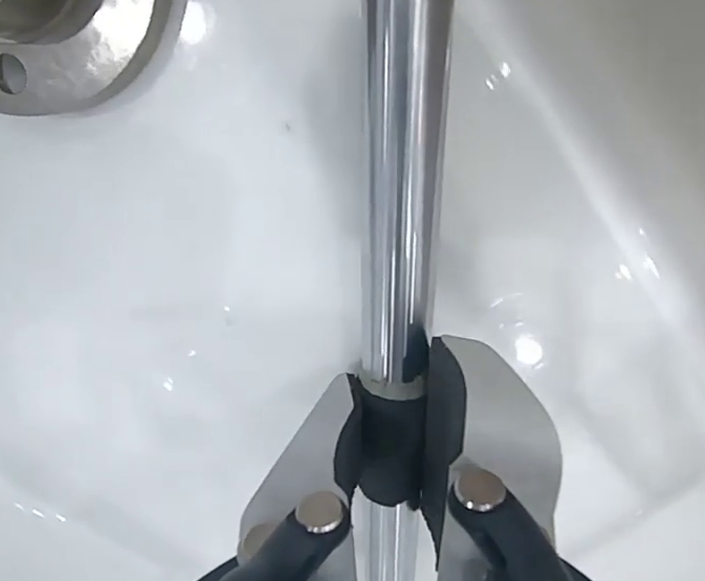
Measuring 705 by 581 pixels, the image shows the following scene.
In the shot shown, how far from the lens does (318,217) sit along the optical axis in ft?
0.430

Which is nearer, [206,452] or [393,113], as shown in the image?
[393,113]

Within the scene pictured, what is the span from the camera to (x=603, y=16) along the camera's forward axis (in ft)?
0.369

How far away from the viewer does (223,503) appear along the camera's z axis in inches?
6.26

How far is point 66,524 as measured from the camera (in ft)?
0.537

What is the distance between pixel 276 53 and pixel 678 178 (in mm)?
104

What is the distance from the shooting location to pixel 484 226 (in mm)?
133

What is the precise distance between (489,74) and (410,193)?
4.4 cm

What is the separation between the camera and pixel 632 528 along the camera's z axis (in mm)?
164

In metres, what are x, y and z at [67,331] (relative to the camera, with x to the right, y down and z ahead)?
(-0.075, 0.012, 0.143)

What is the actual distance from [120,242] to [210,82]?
45mm

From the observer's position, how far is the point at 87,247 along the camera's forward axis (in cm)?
13.6

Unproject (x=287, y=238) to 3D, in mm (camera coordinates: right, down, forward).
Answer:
(-16, -12, 133)

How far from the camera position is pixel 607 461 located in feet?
0.507

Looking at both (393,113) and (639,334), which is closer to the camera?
(393,113)

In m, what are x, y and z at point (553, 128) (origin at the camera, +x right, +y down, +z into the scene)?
(0.049, -0.039, 0.123)

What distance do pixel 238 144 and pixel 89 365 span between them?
0.239 ft

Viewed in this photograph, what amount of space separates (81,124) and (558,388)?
0.145 meters

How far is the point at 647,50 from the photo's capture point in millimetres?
114

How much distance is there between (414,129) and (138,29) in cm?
6.4

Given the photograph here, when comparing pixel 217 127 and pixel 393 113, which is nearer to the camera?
pixel 393 113
